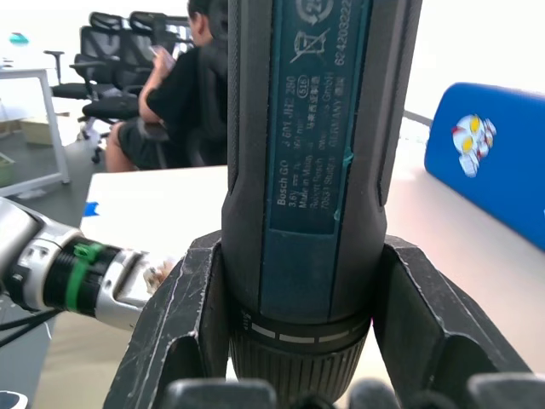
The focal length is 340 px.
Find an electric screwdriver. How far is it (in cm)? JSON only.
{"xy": [324, 64], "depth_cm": 5.6}
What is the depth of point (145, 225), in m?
0.446
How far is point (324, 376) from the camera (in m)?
0.078
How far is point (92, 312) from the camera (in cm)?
24.5
